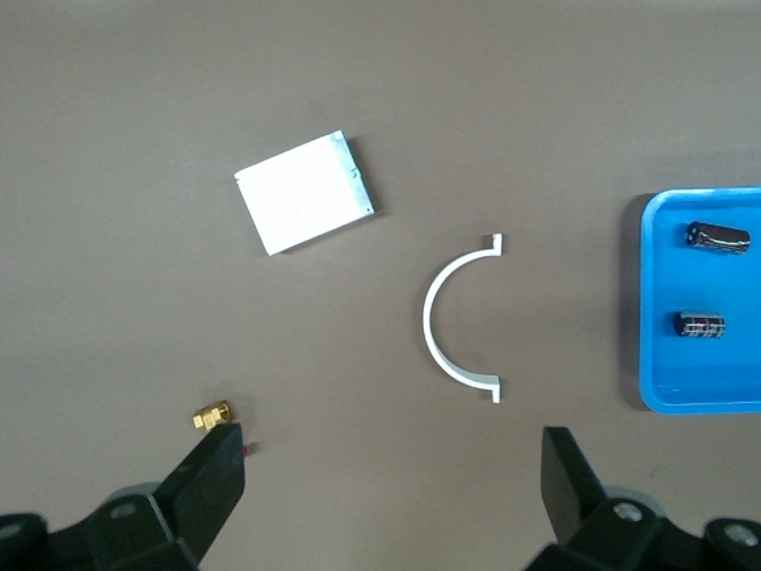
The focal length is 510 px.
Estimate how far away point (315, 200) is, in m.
0.57
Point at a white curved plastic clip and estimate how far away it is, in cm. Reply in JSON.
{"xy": [482, 381], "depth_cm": 60.3}
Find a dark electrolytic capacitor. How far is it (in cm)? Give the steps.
Position in the image: (701, 235)
Endpoints: (687, 232), (749, 242)
Size in the image = √((749 - 687)² + (242 - 232)²) = 63 px
Physical size ≈ 7.2 cm
Depth = focal length · physical size / size in the image = 510 · 7.2 / 63 = 58.3 cm
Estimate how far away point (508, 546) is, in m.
0.64
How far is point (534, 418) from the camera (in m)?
0.63
